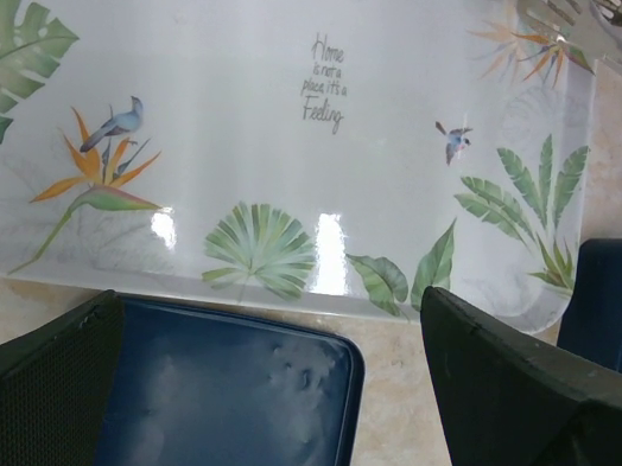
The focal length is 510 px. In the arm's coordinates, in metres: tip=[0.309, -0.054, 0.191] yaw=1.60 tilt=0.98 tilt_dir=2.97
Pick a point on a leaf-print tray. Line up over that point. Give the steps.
Leaf-print tray: at (268, 128)
Going straight down, the gripper lands at: (193, 288)
Offset right in the picture: about 0.045 m
Offset up in the picture: about 0.101 m
Picture right, in the arm's axes = (cos(yaw), sin(yaw)) = (cos(1.60), sin(1.60)) = (-0.029, 1.000)
Picture up, in the arm's axes = (-sin(yaw), cos(yaw)) = (-1.000, -0.029)
Move = offset right * picture right + offset up * picture up = 0.045 * (-0.029, 1.000) + 0.101 * (-1.000, -0.029) = (-0.102, 0.042) m
New position = tip + move = (0.309, -0.054) + (-0.102, 0.042) = (0.207, -0.012) m
Length of the move = sqrt((-0.102)^2 + 0.042^2) = 0.110 m
Lined up already (within 0.02 m)? 0.110 >= 0.02, so no
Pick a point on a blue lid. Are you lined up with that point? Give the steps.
Blue lid: at (227, 435)
Going straight down, the gripper lands at: (193, 288)
Offset right in the picture: about 0.024 m
Offset up in the picture: about -0.093 m
Picture right, in the arm's axes = (cos(yaw), sin(yaw)) = (cos(1.60), sin(1.60)) = (-0.029, 1.000)
Picture up, in the arm's axes = (-sin(yaw), cos(yaw)) = (-1.000, -0.029)
Move = offset right * picture right + offset up * picture up = 0.024 * (-0.029, 1.000) + (-0.093) * (-1.000, -0.029) = (0.092, 0.027) m
New position = tip + move = (0.309, -0.054) + (0.092, 0.027) = (0.401, -0.027) m
Length of the move = sqrt(0.092^2 + 0.027^2) = 0.096 m
Lined up (within 0.02 m)? 0.096 >= 0.02, so no
